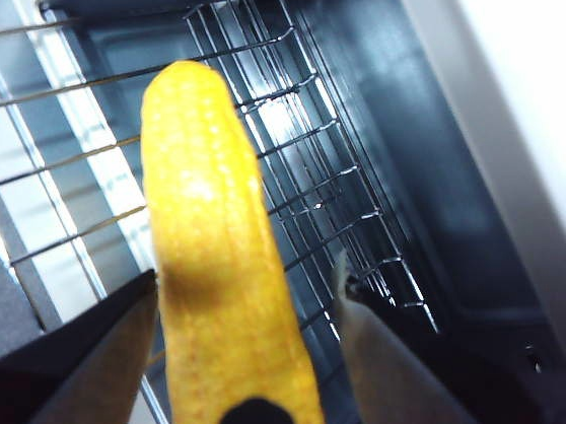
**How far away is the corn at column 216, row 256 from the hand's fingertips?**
0.6 in.

